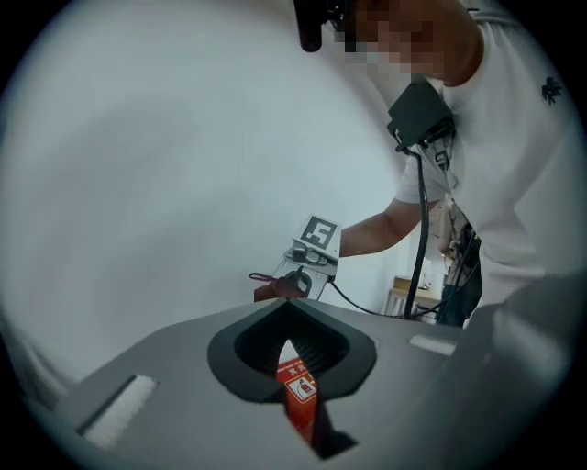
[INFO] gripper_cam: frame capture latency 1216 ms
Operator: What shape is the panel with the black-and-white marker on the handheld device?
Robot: The panel is roughly square.
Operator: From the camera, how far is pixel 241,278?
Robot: About 0.322 m
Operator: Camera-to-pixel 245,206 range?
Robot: About 0.336 m
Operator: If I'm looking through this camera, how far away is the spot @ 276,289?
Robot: About 0.191 m
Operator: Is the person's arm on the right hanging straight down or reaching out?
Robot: The person's arm is reaching out.
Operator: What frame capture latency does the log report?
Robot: 1216 ms
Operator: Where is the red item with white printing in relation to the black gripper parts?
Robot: The red item is in the opening between the black gripper parts.
